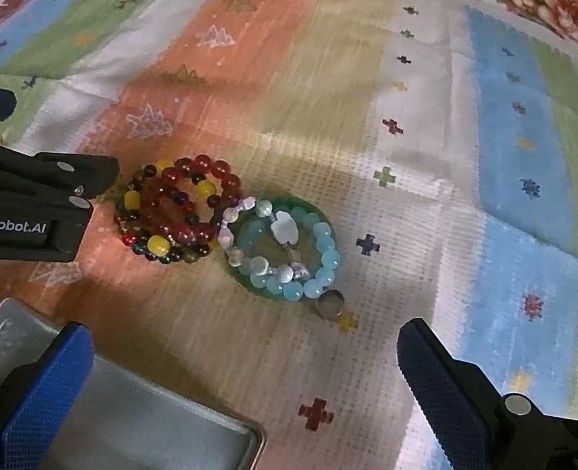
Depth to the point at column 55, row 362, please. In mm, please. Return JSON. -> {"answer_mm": 82}
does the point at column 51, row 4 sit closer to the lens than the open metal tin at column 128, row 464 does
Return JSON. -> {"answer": false}
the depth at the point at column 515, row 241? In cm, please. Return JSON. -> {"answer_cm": 26.4}
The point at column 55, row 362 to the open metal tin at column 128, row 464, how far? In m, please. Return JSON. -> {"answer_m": 0.134}
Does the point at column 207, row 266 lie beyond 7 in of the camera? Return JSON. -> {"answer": true}
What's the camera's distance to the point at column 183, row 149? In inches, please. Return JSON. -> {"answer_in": 11.1}
